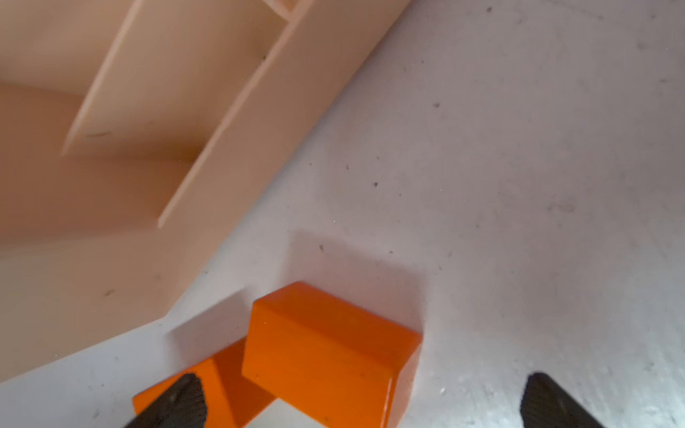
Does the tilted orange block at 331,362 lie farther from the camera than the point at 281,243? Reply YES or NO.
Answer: NO.
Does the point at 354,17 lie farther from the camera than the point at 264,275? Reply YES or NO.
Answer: NO.
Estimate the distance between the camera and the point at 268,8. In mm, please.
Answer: 127mm.
